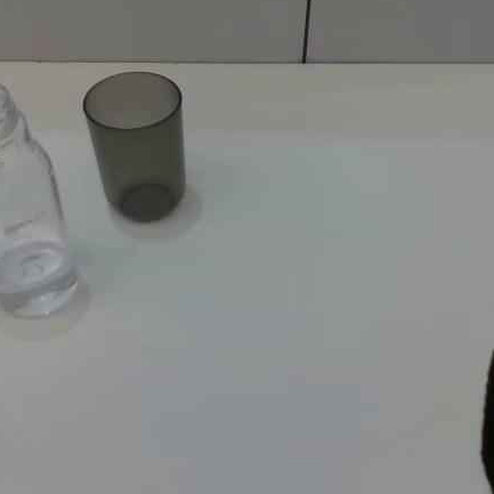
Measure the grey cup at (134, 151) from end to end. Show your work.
Actual size ≈ 11.1 cm
Opposite edges: (130, 72), (138, 220)
Size in the image = √((138 − 130)² + (220 − 72)²) = 148 px
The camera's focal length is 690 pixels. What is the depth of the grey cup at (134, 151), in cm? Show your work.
Distance from the camera = focal length × actual size / size in the image = 690 × 11.1 / 148 = 51.8 cm
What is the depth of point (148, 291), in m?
0.484
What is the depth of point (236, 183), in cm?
56.5
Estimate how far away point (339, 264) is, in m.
0.496
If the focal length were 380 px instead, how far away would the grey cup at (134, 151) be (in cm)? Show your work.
Distance from the camera = focal length × actual size / size in the image = 380 × 11.1 / 148 = 28.5 cm
